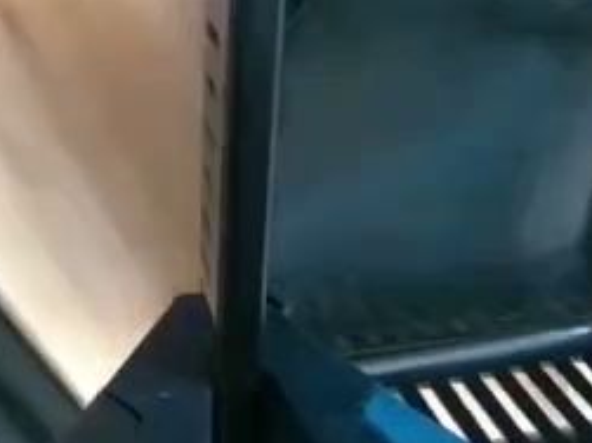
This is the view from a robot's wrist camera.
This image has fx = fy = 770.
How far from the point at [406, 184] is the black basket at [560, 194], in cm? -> Roughly 3.5 cm in a straight line.
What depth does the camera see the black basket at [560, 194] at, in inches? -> Estimated at 6.6 in.
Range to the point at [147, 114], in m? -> About 0.126 m.
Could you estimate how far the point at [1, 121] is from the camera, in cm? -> Estimated at 11.8 cm.
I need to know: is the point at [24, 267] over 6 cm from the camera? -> Yes
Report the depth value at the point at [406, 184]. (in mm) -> 154 mm from the camera.
